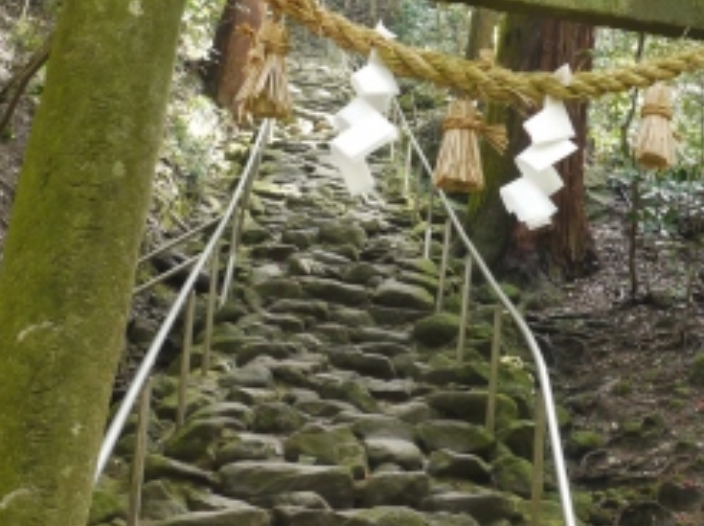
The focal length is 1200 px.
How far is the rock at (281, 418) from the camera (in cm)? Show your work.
Endpoints: (252, 417), (306, 421)
True size ~ 24.3 cm
Apparent size = sqrt((306 - 252)**2 + (421 - 417)**2) = 54 px
Depth = focal length * true size / apparent size = 1200 * 24.3 / 54 = 540.0 cm
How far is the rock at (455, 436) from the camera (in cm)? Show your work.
Endpoints: (416, 432), (495, 441)
True size ~ 36.2 cm
Apparent size = sqrt((495 - 416)**2 + (441 - 432)**2) = 80 px
Depth = focal length * true size / apparent size = 1200 * 36.2 / 80 = 543.0 cm
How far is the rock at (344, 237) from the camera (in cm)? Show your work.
Endpoints: (318, 238), (364, 238)
True size ~ 33.6 cm
Apparent size = 364 - 318 = 46 px
Depth = focal length * true size / apparent size = 1200 * 33.6 / 46 = 876.5 cm
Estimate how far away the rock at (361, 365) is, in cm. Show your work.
Endpoints: (328, 356), (394, 369)
True size ~ 35.7 cm
Apparent size = sqrt((394 - 328)**2 + (369 - 356)**2) = 67 px
Depth = focal length * true size / apparent size = 1200 * 35.7 / 67 = 639.4 cm
